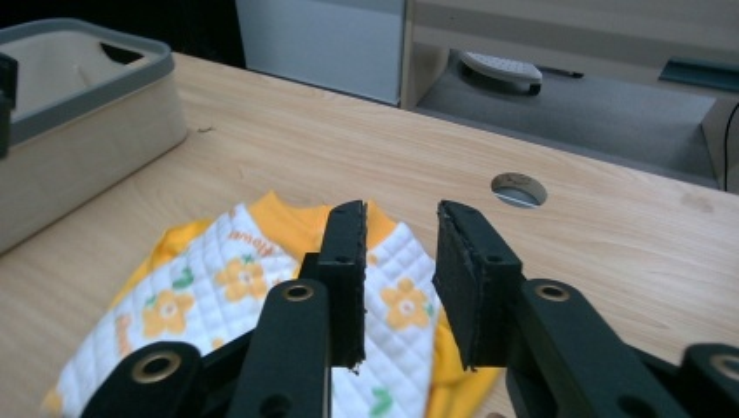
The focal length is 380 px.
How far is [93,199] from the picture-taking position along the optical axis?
32.7 centimetres

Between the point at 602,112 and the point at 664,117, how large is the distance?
24.3cm

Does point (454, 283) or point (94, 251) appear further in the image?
point (94, 251)

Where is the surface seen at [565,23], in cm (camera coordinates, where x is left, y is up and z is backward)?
(-56.2, 52.9, -107.4)

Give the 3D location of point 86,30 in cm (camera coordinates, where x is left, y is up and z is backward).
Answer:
(29.6, 18.7, -39.4)

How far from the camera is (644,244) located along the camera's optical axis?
29.7 cm

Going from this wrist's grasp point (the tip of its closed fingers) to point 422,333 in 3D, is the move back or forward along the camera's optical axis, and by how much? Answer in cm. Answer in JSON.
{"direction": "forward", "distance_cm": 8.7}

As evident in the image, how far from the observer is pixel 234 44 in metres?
1.37

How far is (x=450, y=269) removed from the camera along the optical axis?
0.298 ft

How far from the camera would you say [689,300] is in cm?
26.0

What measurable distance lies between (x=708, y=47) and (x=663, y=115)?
0.66 m

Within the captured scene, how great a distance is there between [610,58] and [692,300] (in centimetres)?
106.2

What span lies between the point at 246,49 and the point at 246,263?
1549mm

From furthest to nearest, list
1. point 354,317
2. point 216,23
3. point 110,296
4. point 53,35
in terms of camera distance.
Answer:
point 216,23, point 53,35, point 110,296, point 354,317

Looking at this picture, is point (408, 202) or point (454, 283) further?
point (408, 202)

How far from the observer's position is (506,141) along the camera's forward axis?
1.316ft

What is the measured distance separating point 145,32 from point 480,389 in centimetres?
132.7

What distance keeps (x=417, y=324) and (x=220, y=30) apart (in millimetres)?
1387

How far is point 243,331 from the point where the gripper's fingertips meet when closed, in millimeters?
144

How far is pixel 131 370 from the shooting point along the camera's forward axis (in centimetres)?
5.5

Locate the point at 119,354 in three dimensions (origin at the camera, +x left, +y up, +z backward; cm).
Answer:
(13.2, -7.7, -19.9)

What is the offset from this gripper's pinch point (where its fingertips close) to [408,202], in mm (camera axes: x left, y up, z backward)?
(-26, 11, -217)

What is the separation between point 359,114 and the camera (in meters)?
0.44

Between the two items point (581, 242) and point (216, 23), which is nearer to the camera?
point (581, 242)

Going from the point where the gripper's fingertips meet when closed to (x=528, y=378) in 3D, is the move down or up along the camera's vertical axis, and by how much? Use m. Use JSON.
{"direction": "down", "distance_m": 0.024}

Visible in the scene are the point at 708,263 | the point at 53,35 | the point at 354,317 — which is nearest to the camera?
the point at 354,317

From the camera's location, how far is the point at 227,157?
0.37 meters
